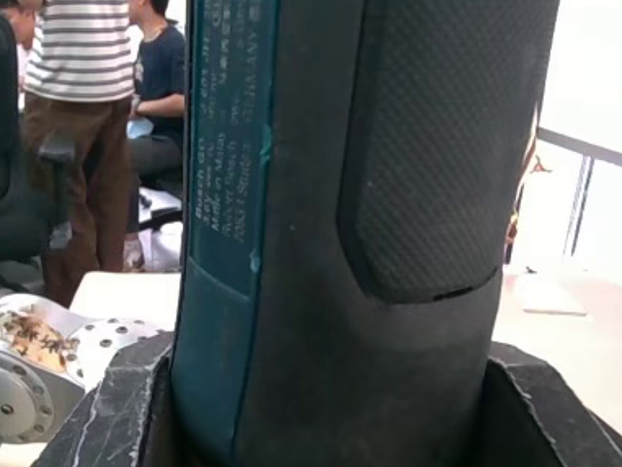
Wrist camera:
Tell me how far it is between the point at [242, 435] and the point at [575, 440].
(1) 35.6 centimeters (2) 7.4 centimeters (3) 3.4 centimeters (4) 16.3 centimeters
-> 3
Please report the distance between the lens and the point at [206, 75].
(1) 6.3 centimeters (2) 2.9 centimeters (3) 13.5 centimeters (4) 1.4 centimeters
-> 1
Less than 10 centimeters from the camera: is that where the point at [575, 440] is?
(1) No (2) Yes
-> 2
